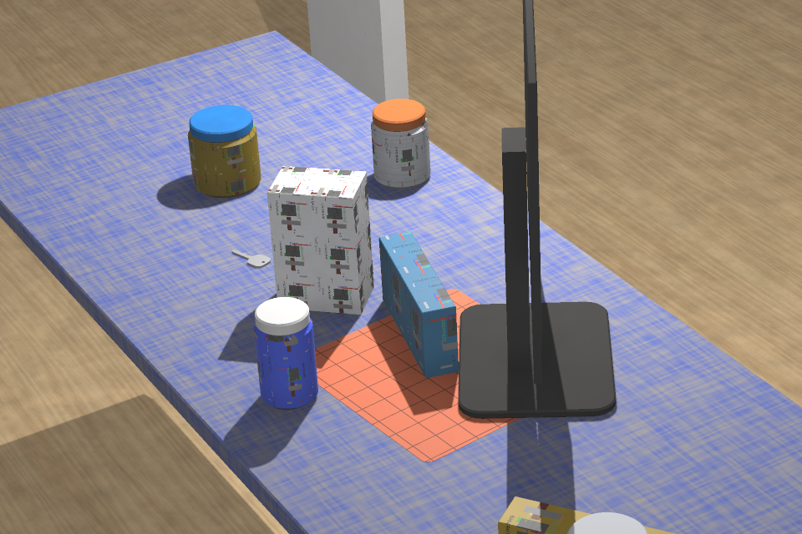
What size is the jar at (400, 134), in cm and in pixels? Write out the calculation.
Actual span ≈ 11.6 cm
Endpoints: (398, 98), (403, 188)
Apparent span = √((403 − 398)² + (188 − 98)²) = 90 px
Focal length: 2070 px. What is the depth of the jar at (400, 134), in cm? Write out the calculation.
Depth = focal length × actual span ÷ apparent span = 2070 × 11.6 ÷ 90 = 266.8 cm
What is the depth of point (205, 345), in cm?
237.1
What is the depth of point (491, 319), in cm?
236.8
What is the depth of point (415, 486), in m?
2.122
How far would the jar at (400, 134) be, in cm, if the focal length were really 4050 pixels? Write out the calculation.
Depth = focal length × actual span ÷ apparent span = 4050 × 11.6 ÷ 90 = 522.0 cm
